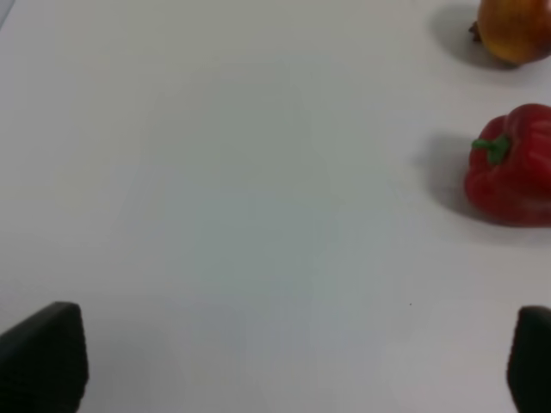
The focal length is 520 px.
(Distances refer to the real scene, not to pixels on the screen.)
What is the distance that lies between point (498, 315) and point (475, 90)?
0.591ft

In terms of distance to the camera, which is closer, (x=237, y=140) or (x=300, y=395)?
(x=300, y=395)

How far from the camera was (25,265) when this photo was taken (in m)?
0.323

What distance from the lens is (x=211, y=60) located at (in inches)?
16.12

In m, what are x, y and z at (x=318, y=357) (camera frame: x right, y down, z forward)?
(0.023, 0.087, 0.307)

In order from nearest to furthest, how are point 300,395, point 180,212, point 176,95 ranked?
1. point 300,395
2. point 180,212
3. point 176,95

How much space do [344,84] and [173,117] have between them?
0.438ft

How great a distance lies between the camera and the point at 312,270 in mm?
332

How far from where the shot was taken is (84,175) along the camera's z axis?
354 mm

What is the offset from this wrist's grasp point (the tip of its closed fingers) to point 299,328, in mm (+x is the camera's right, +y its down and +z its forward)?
(8, 41, 191)

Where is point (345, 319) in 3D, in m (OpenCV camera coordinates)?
(0.040, 0.067, 0.319)

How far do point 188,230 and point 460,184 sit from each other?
19.1cm

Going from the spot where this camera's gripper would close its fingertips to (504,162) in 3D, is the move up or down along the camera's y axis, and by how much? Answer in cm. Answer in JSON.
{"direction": "up", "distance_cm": 5.8}

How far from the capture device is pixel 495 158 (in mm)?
318

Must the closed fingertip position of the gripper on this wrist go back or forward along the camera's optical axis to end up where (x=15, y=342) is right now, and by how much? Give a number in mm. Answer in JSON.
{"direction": "back", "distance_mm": 26}

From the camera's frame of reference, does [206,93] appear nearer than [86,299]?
No

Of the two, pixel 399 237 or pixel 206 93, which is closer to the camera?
pixel 399 237

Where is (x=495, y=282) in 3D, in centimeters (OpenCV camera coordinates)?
(13.8, 4.7, 33.7)

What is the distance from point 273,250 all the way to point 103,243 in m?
0.108

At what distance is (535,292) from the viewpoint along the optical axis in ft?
1.104

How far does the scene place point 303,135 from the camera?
381mm

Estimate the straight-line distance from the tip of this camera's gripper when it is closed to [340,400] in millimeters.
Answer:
191

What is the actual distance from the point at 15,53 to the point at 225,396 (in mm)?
301

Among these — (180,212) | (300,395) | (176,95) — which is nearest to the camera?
(300,395)

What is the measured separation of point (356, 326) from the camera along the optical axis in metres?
0.317

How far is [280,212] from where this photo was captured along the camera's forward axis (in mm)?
350
